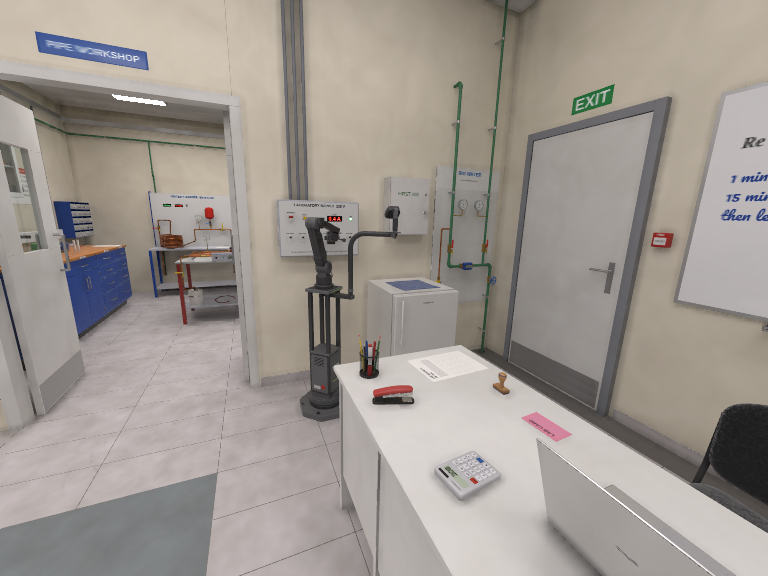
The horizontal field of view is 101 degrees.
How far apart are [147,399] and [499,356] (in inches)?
123.41

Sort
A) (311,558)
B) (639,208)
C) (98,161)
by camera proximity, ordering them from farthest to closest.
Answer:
(98,161)
(639,208)
(311,558)

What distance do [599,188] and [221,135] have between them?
575.5 centimetres

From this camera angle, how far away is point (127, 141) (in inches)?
198.38

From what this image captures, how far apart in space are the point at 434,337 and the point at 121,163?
19.083 feet

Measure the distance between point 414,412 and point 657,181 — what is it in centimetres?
212.1

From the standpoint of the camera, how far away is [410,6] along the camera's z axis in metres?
2.433

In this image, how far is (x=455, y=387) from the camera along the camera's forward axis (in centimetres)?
123.1

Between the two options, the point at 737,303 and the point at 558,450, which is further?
the point at 737,303

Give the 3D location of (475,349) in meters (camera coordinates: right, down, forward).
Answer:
(1.002, 0.674, 3.451)

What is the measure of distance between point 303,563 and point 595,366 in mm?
2247

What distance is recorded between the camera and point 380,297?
250.1 cm

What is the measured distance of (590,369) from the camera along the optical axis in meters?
2.386

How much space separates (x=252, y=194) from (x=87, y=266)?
2.792m

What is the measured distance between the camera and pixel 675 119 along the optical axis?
6.083 ft

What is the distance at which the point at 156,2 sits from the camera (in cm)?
187.0

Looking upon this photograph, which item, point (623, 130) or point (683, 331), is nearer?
point (683, 331)

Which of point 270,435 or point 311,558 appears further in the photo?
point 270,435

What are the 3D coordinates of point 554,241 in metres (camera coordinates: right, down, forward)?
(1.405, -0.383, 2.596)

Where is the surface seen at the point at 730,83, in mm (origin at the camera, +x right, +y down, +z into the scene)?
(1801, -1063, 1638)

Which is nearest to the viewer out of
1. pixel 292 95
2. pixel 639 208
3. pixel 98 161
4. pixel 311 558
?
pixel 311 558

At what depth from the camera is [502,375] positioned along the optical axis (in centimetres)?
118.9

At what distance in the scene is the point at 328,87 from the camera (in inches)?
91.68
